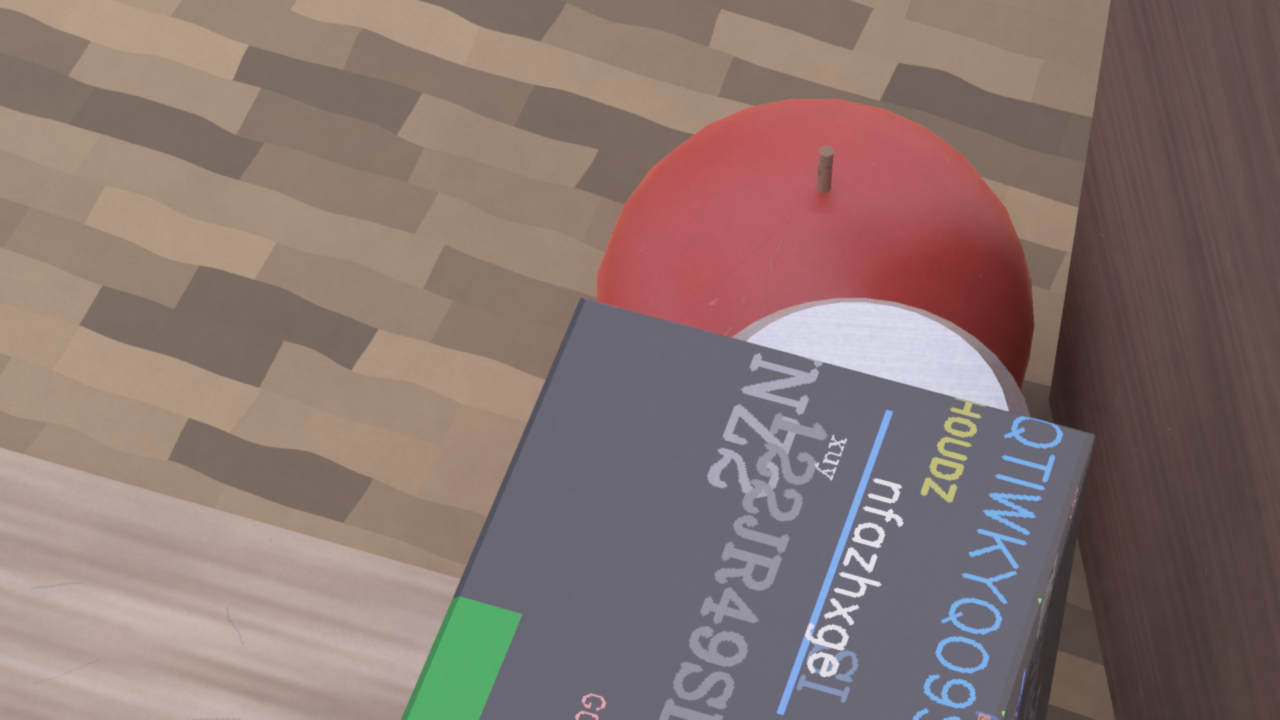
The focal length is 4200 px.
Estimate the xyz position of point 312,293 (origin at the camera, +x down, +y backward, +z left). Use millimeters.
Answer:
(-13, -815, 64)

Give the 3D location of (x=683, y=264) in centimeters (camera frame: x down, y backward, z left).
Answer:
(-1.7, -73.7, -0.8)

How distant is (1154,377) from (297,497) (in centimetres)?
17.5

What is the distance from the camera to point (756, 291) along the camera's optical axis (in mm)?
730

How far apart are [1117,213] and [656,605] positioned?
0.312m

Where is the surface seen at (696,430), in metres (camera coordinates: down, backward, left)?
(0.007, -0.435, -0.006)

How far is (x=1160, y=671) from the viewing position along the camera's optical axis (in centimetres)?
71.2

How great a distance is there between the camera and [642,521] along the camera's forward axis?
0.428 m

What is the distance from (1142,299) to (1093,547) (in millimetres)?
77

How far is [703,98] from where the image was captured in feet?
2.779

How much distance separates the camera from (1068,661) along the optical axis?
0.767 metres

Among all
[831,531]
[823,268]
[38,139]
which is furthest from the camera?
[38,139]

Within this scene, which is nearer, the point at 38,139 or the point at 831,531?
the point at 831,531

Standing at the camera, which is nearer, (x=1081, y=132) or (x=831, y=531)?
(x=831, y=531)

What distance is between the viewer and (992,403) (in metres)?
0.633

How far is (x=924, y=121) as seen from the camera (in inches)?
33.24

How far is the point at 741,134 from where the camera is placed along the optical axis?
2.464 ft

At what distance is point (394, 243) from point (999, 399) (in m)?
0.217

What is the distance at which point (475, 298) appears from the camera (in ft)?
2.675

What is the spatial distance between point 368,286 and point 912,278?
131mm

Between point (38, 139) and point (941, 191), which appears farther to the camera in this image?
point (38, 139)

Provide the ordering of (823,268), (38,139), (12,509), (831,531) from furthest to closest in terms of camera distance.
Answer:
(38,139), (12,509), (823,268), (831,531)

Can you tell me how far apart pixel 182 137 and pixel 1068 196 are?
0.177 meters
